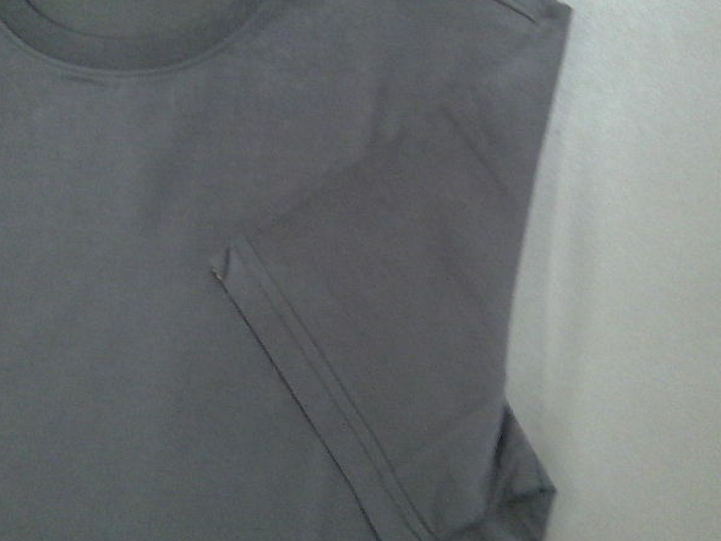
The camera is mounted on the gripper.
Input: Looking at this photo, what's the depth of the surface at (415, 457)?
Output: 271 millimeters
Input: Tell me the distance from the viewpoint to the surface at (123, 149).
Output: 296 millimeters
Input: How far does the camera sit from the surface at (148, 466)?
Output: 285 millimeters
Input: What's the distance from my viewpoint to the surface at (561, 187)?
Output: 273 millimeters
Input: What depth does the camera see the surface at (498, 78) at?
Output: 278 millimeters
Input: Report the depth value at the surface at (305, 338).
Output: 280 millimeters
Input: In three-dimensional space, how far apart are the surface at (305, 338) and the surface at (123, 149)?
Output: 139 millimeters
